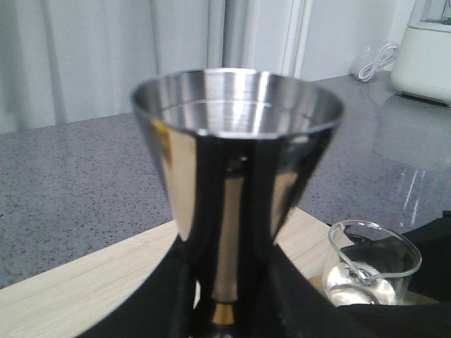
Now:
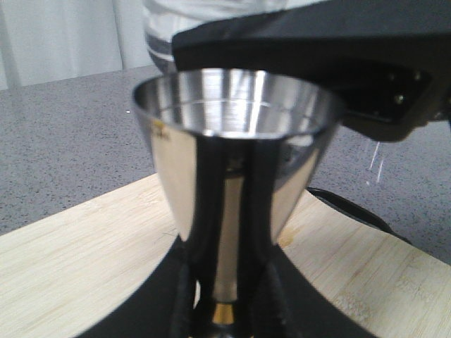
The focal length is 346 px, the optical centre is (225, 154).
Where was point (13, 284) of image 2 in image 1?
[62, 318]
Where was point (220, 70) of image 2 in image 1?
moved
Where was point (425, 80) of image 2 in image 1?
moved
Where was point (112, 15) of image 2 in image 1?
[153, 58]
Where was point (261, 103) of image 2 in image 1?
moved
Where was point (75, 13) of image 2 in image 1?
[121, 56]
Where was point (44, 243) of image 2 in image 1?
[90, 278]
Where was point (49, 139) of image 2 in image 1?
[93, 174]
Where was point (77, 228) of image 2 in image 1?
[120, 264]
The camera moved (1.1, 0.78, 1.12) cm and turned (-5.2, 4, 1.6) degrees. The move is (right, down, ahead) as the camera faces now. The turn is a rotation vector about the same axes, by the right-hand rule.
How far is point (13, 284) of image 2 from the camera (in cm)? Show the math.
Same point in image 1: (62, 318)
Lens distortion: small
Corrected for the turn = (62, 318) rotated by (5.2, -4, -1.6) degrees = (43, 291)
Disparity in x = 43 - 13 = 30 px
Pixels from centre = 43 - 225 = -182 px
Depth = (focal length * move right - pixels from centre * move ahead) / disparity = (346 * 1.1 - (-182) * 1.12) / 30 = (380.6 - (-203.84)) / 30 = 584.44 / 30 = 19.5 cm
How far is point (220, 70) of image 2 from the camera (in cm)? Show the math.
Same point in image 1: it moved, so can't triangulate
Depth ~ 10.0 cm
